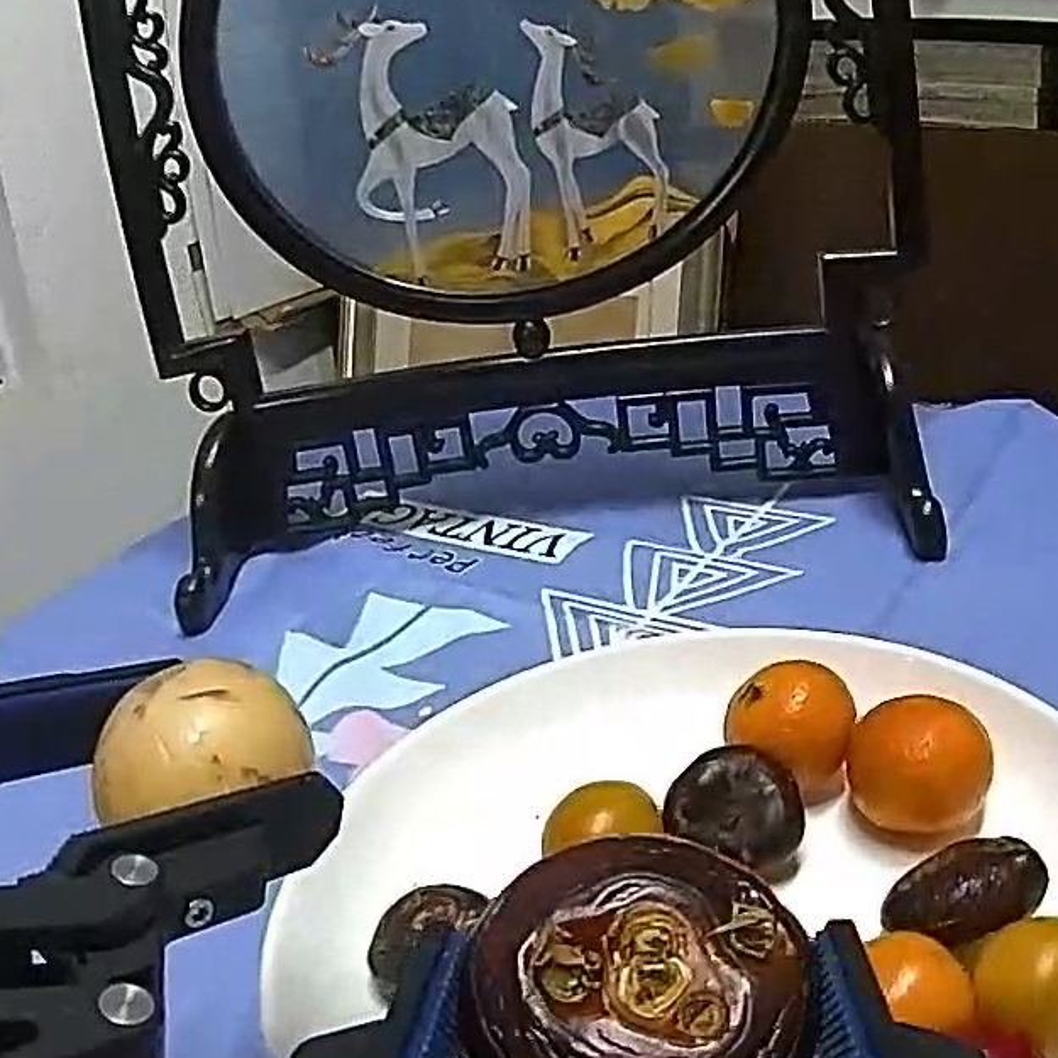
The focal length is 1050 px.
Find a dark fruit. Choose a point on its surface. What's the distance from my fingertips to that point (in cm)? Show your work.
Where the fingertips would meet: at (652, 973), depth ≈ 12.9 cm
Dark fruit: at (735, 804), depth ≈ 29.9 cm
Forward = object depth - fingertip depth = 29.9 - 12.9 = 17.0 cm
Right of the fingertips ≈ 2.5 cm
Down from the fingertips ≈ -0.2 cm
Total distance = sqrt(forward^2 + right^2 + down^2) = sqrt(17.0^2 + 2.5^2 + (-0.2)^2) = 17.2 cm
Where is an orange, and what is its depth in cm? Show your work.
Pixel: (913, 765)
Opposite edges: (845, 764), (992, 764)
Apparent size = 992 - 845 = 147 px
True size ≈ 4.5 cm
Depth = focal length * true size / apparent size = 1050 * 4.5 / 147 = 32.1 cm
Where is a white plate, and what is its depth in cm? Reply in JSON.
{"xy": [452, 804], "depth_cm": 33.6}
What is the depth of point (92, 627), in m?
0.510
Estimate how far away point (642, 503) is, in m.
0.561
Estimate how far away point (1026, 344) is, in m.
1.088
